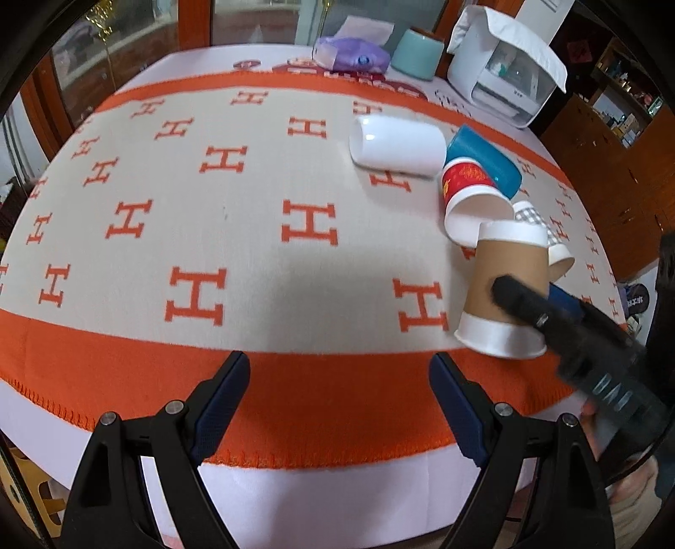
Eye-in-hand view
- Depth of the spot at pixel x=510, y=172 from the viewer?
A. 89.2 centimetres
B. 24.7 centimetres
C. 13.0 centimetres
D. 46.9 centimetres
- B.
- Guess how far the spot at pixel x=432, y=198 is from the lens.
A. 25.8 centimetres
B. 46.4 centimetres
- A.
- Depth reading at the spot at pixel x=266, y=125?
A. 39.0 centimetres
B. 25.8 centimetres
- B.
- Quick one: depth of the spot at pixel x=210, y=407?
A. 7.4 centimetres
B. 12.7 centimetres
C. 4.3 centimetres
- A.
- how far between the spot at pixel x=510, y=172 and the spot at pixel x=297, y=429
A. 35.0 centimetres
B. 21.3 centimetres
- A.
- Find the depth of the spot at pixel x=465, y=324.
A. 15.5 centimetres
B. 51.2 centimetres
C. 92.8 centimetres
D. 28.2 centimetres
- A.
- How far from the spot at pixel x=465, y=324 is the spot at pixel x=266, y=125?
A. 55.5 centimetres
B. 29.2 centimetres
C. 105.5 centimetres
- B.
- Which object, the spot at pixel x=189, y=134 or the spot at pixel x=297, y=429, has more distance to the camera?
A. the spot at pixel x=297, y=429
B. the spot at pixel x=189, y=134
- B.
